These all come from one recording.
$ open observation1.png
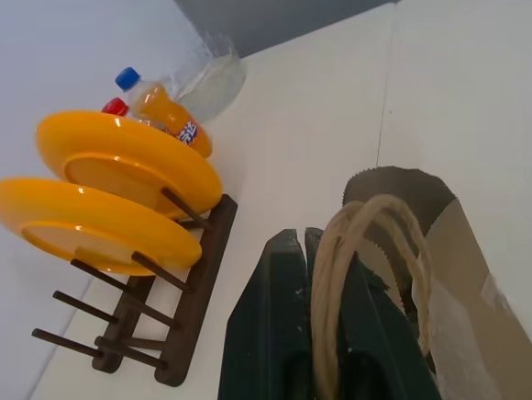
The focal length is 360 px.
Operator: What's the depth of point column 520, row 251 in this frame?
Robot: 23.8 cm
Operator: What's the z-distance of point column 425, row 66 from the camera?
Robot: 40.0 cm
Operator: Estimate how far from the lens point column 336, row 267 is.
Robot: 6.6 cm
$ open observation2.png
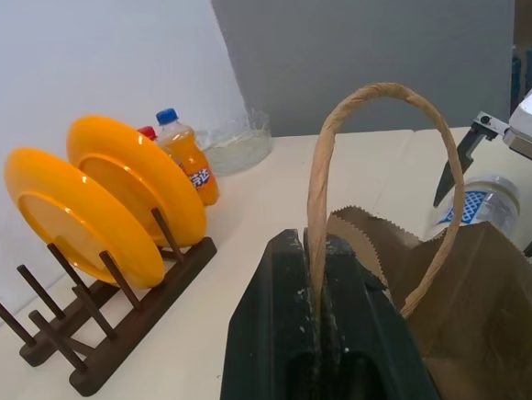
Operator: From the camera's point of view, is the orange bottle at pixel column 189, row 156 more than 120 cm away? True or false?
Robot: false
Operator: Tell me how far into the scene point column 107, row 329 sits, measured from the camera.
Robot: 33.9 cm
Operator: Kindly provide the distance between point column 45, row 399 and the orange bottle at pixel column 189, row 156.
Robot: 32.3 cm
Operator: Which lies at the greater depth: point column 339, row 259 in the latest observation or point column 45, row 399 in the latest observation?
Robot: point column 45, row 399 in the latest observation
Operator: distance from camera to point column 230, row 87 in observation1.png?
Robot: 58.4 cm
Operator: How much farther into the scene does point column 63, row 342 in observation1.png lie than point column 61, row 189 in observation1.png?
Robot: 8.7 cm
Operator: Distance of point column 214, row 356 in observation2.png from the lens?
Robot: 31.6 cm
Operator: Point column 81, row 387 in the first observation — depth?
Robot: 39.3 cm
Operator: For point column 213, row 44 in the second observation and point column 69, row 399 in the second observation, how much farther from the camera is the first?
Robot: 43.0 cm
